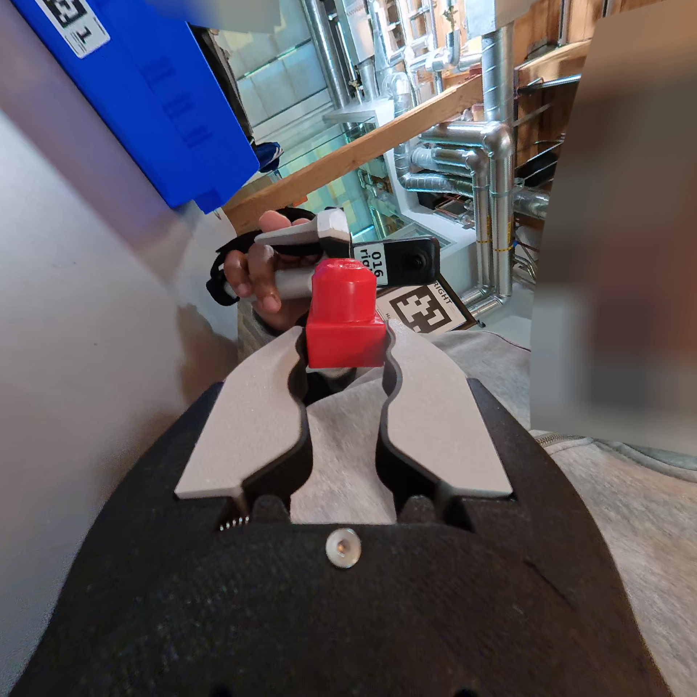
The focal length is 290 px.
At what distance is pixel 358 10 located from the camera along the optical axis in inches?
151.63

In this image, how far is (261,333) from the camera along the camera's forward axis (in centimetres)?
33.5

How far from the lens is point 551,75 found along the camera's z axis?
221.2 centimetres

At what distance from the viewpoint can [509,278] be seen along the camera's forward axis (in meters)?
2.957

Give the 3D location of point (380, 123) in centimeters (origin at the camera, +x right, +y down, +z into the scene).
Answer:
(40.8, -285.6, 371.4)

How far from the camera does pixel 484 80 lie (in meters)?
2.235

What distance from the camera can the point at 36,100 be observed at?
0.178m

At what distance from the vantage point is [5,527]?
7.5 cm

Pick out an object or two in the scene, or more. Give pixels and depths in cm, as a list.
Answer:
- blue bin (151, 94): 24.7 cm
- red two-stud brick (345, 302): 11.4 cm

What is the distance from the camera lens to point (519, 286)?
337.6cm

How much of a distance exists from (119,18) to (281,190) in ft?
8.717

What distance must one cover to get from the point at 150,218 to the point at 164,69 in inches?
4.74

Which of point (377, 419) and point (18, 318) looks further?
point (377, 419)

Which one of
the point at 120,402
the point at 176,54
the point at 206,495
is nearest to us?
the point at 206,495

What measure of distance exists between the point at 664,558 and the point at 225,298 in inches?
14.05

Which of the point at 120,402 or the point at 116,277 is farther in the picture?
the point at 116,277

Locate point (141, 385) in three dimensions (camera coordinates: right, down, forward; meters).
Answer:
(-0.102, 0.018, 0.144)

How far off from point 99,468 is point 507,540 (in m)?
0.129
